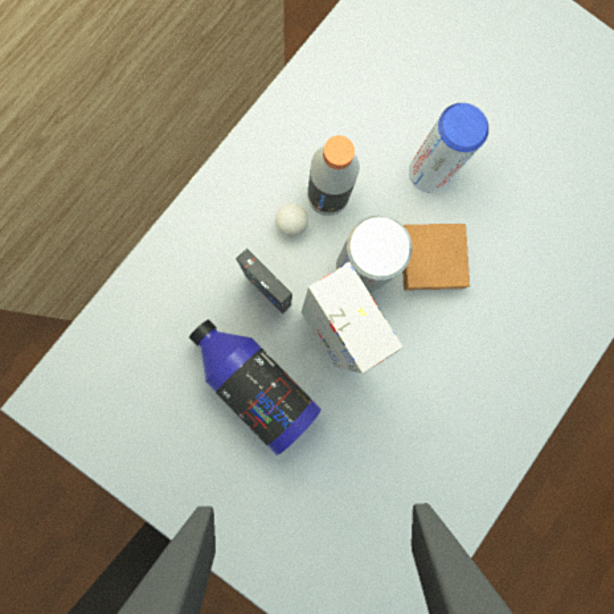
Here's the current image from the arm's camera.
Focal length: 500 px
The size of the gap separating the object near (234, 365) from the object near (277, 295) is 45mm.
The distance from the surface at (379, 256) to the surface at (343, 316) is 133mm.
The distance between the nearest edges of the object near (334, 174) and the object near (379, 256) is 41mm.
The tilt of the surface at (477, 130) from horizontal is 0°.
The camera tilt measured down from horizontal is 84°.
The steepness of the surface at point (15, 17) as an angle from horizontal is 90°.
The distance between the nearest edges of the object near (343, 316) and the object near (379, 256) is 23mm.
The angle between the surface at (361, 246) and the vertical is 90°.
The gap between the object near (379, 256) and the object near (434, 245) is 16mm.
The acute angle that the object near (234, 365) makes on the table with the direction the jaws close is 46°.
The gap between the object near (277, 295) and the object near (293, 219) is 51mm.
